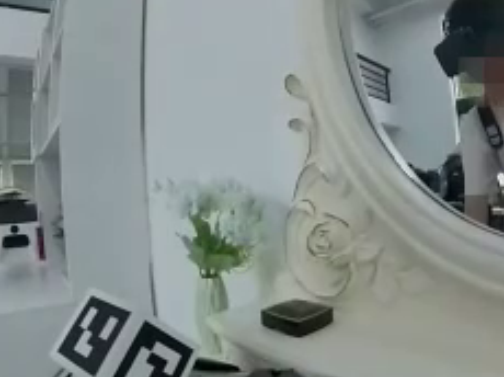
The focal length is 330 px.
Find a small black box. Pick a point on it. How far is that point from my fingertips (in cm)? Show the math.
Where the fingertips would meet: at (258, 368), depth: about 10.7 cm
Small black box: at (294, 318), depth: about 35.6 cm
Ahead = object depth - fingertip depth = 35.6 - 10.7 = 24.9 cm
Right of the fingertips: about 2.5 cm
Down from the fingertips: about 6.5 cm
Straight-line distance = sqrt(ahead^2 + right^2 + down^2) = sqrt(24.9^2 + 2.5^2 + 6.5^2) = 25.9 cm
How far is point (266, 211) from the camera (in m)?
0.520
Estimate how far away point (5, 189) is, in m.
1.856
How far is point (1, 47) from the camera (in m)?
2.108
